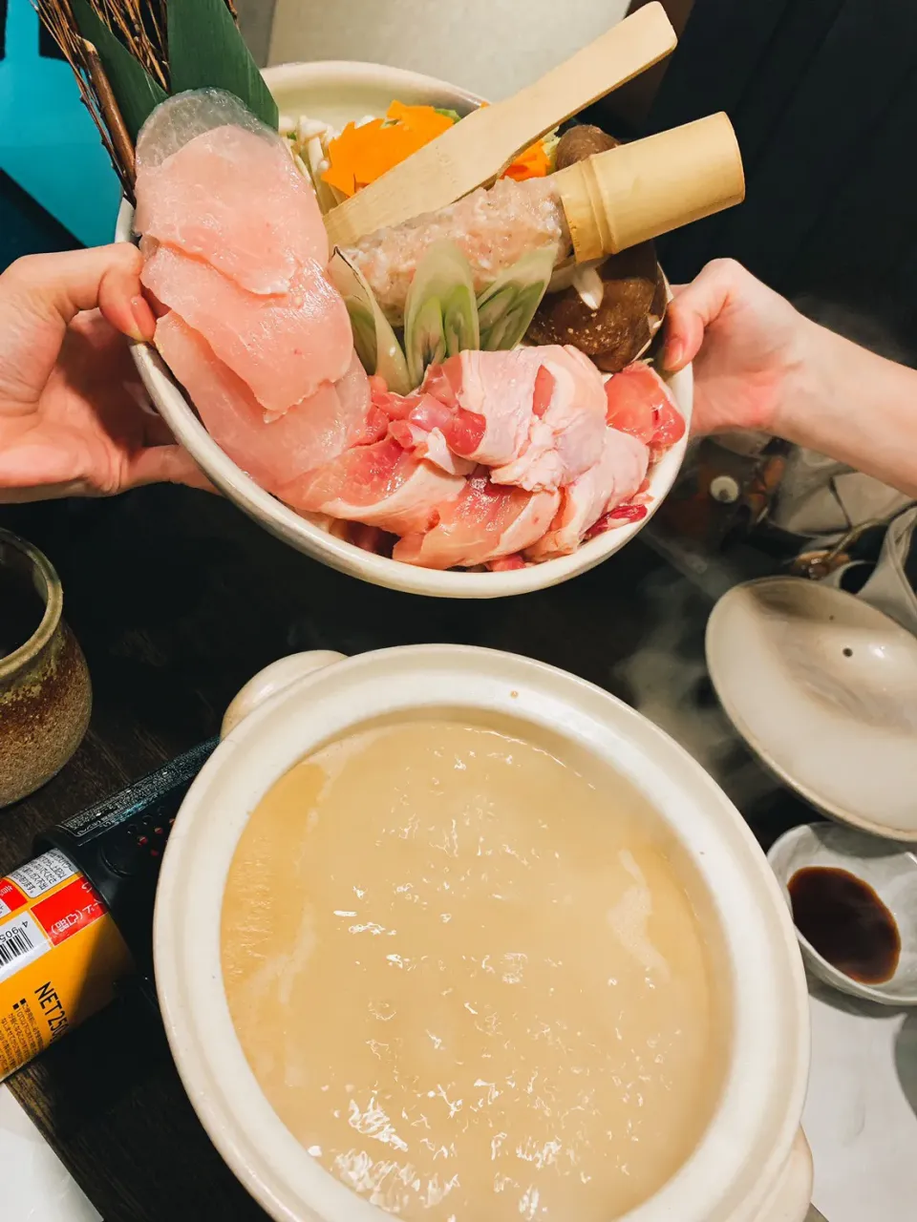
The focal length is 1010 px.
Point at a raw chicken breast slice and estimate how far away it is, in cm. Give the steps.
Position in the image: (245, 414)
Opposite edges: (156, 341), (344, 449)
Span in the image = sqrt((344 - 156)**2 + (449 - 341)**2) = 217 px
True span ~ 9.1 cm
Distance from the camera = focal length * true span / span in the image = 1010 * 9.1 / 217 = 42.4 cm
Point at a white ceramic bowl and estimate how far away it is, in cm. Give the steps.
Position in the image: (282, 522)
Opposite edges: (276, 68), (443, 596)
Span in the image = sqrt((443 - 276)**2 + (596 - 68)**2) = 554 px
True span ~ 24.5 cm
Distance from the camera = focal length * true span / span in the image = 1010 * 24.5 / 554 = 44.7 cm
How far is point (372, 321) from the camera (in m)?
0.460
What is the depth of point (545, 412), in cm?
45.1
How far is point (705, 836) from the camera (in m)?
0.417
